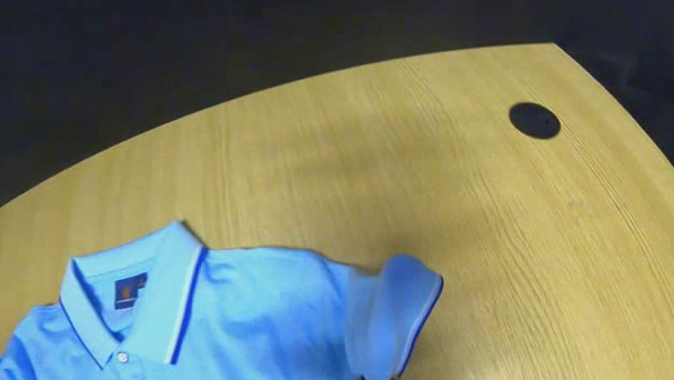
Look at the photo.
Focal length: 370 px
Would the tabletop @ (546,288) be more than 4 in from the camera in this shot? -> yes
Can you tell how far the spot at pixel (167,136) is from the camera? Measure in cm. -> 36.3 cm or so.
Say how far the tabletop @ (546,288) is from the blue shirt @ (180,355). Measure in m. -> They're about 0.265 m apart.
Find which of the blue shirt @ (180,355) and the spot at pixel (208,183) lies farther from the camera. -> The spot at pixel (208,183) is further.
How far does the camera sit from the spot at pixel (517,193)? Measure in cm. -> Somewhere near 25.1 cm.
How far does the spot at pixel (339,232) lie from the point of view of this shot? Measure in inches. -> 10.1 in or so.
